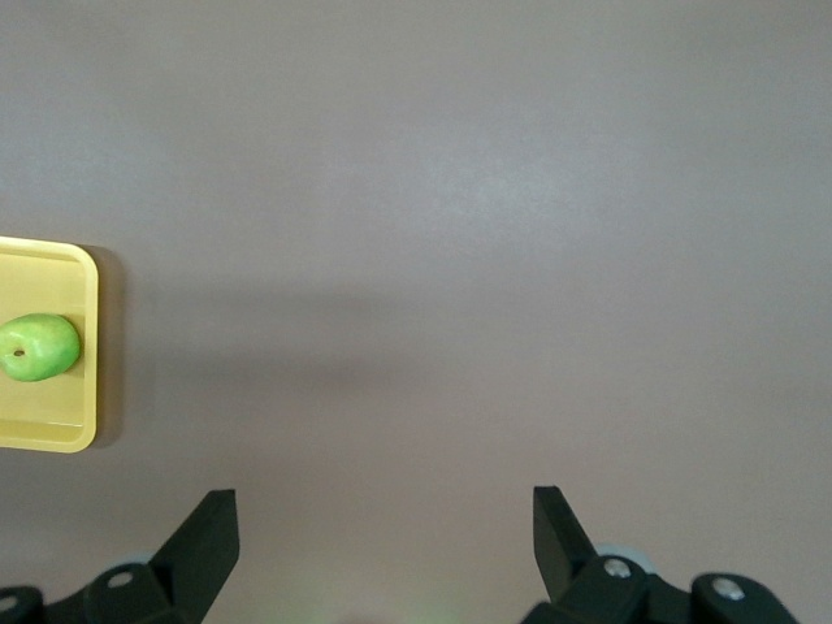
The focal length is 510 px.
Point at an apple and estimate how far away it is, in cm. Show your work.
Pixel: (38, 346)
Edges: (40, 313), (40, 380)
Apparent span = 380 - 313 = 67 px
Real span ≈ 7.8 cm
Depth = focal length * real span / apparent span = 510 * 7.8 / 67 = 59.4 cm
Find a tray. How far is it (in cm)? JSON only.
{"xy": [53, 436], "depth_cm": 64.1}
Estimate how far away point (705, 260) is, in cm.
62.7
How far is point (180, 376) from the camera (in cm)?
64.7
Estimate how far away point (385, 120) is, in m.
0.597
